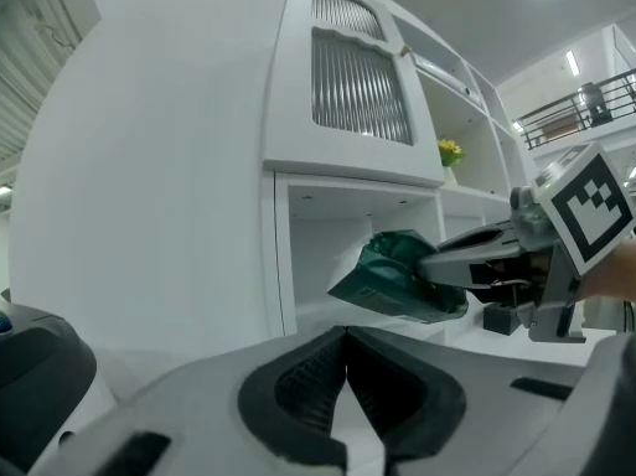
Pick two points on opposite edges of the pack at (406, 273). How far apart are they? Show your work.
True size ≈ 9.0 cm
Endpoints: (392, 315), (419, 236)
Size in pixels = √((419 − 392)² + (315 − 236)²) = 83 px
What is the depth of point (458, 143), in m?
0.623
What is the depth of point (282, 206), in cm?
20.8
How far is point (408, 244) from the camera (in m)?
0.189
